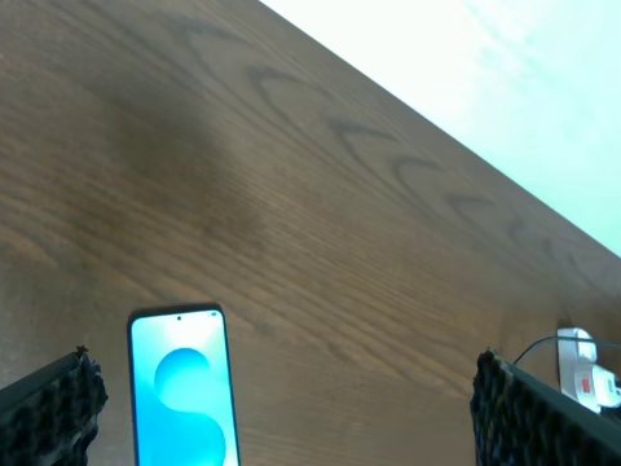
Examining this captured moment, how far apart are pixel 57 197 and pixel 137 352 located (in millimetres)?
128

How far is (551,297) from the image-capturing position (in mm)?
657

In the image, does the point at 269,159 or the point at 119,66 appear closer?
the point at 119,66

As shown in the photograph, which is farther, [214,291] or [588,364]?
[588,364]

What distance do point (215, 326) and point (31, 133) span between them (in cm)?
20.0

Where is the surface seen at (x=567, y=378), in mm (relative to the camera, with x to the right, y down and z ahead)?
(358, 203, 598)

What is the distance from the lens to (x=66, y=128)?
315 mm

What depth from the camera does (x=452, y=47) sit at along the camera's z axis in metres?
0.483

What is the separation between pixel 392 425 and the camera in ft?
1.380

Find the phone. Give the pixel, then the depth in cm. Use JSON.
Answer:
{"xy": [181, 396], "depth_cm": 30.6}

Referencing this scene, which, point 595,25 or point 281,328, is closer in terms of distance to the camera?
point 281,328

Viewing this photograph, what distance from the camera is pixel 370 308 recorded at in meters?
0.443

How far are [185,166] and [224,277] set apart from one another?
10.3 centimetres

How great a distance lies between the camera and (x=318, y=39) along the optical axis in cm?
50.2

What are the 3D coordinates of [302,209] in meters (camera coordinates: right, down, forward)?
(-0.009, -0.024, 0.425)

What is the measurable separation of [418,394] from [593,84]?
0.407 metres

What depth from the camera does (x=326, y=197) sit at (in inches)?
17.63

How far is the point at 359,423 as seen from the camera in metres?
0.398
